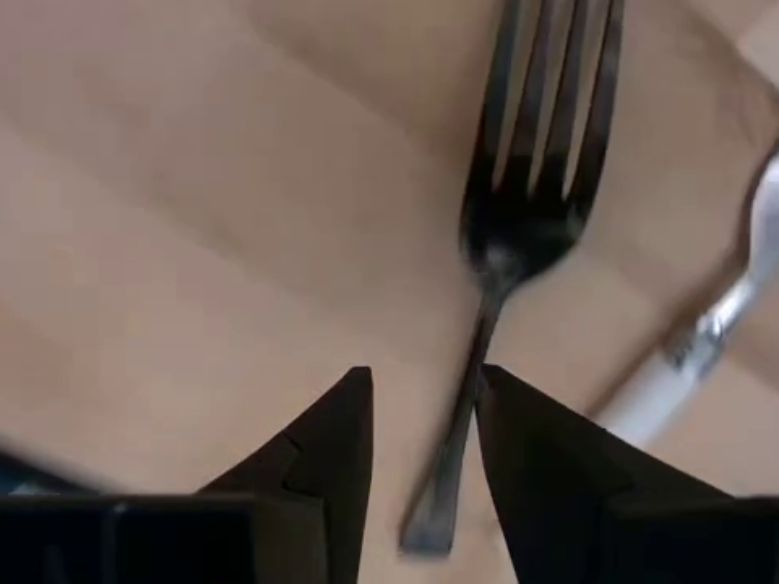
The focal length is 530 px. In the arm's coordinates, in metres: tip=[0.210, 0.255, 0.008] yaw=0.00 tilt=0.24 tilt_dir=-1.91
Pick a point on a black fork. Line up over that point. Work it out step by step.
Black fork: at (525, 179)
Where the gripper would land: (431, 325)
Error right in the picture ~ 0.016 m
Error up in the picture ~ 0.038 m
Picture right, in the arm's axes = (cos(yaw), sin(yaw)) = (cos(0.00), sin(0.00)) = (1.000, 0.000)
Picture up, in the arm's axes = (-sin(yaw), cos(yaw)) = (0.000, 1.000)
Move = error right * picture right + error up * picture up = 0.016 * (1.000, 0.000) + 0.038 * (0.000, 1.000) = (0.016, 0.038) m
New position = tip + move = (0.210, 0.255) + (0.016, 0.038) = (0.226, 0.293) m
Length of the move = sqrt(0.016**2 + 0.038**2) = 0.041 m
Lined up before moving (within 0.02 m)? 0.041 >= 0.02, so no
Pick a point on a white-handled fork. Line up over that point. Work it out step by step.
White-handled fork: at (744, 292)
Where the gripper would land: (431, 325)
Error right in the picture ~ 0.068 m
Error up in the picture ~ 0.013 m
Picture right, in the arm's axes = (cos(yaw), sin(yaw)) = (cos(0.00), sin(0.00)) = (1.000, 0.000)
Picture up, in the arm's axes = (-sin(yaw), cos(yaw)) = (0.000, 1.000)
Move = error right * picture right + error up * picture up = 0.068 * (1.000, 0.000) + 0.013 * (0.000, 1.000) = (0.068, 0.013) m
New position = tip + move = (0.210, 0.255) + (0.068, 0.013) = (0.278, 0.268) m
Length of the move = sqrt(0.068**2 + 0.013**2) = 0.069 m
Lined up before moving (within 0.02 m)? 0.069 >= 0.02, so no
